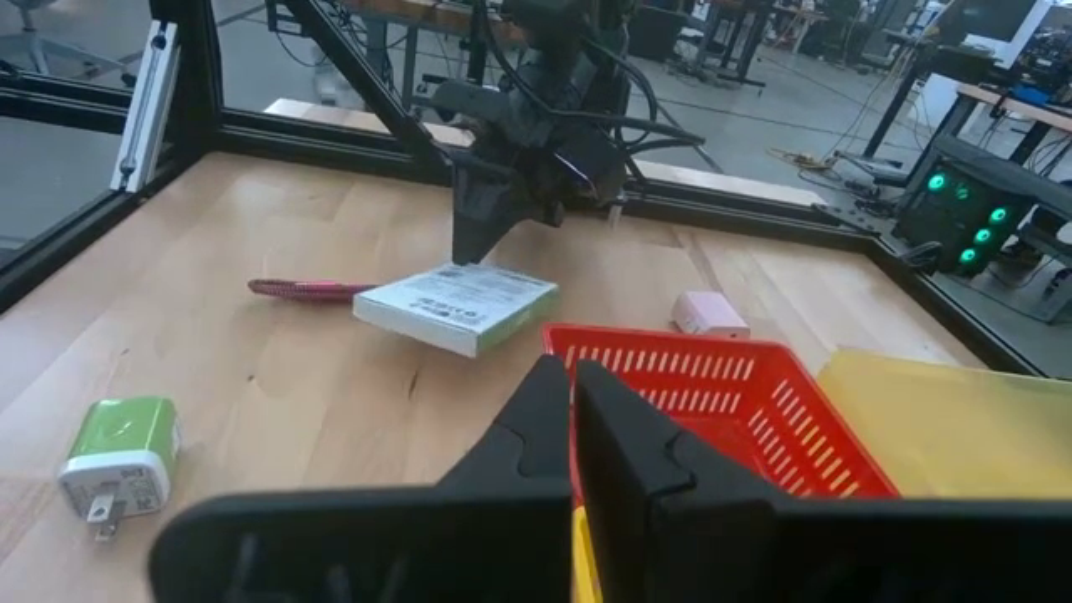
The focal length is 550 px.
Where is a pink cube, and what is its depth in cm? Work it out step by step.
Position in the image: (706, 315)
Edges: (674, 314), (739, 314)
Span in the image = 739 - 674 = 65 px
Physical span ≈ 4.8 cm
Depth = focal length * physical span / span in the image = 550 * 4.8 / 65 = 40.6 cm
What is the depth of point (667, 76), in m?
4.528
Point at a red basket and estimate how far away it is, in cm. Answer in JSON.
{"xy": [731, 386], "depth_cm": 33.2}
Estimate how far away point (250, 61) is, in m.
2.859
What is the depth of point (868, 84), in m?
4.045
